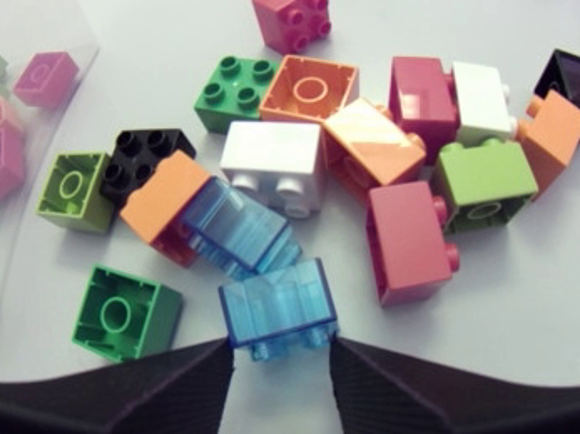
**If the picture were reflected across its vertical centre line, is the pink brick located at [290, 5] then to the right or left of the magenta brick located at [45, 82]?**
left

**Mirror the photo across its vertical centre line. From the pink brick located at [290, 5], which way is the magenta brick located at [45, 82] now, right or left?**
right

